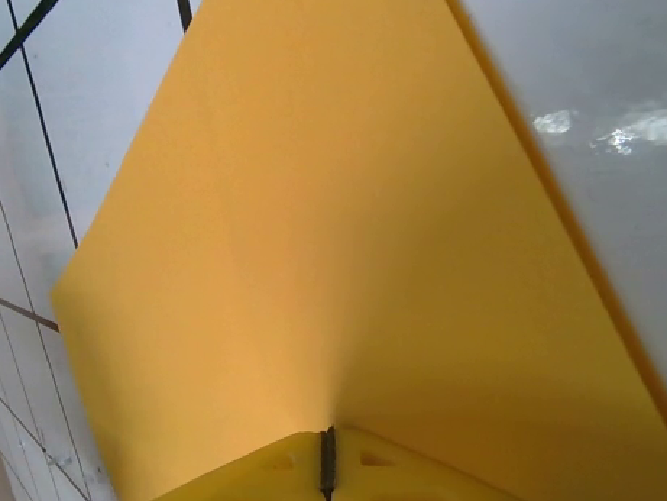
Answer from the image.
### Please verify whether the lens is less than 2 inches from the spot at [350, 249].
no

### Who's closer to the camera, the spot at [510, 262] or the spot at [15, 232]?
the spot at [510, 262]

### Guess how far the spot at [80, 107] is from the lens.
5.6 inches

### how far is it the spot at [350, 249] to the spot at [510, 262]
0.9 inches

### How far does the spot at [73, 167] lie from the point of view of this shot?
6.3 inches

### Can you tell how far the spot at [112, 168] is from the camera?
5.4 inches

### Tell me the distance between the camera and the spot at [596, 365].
2.2 inches

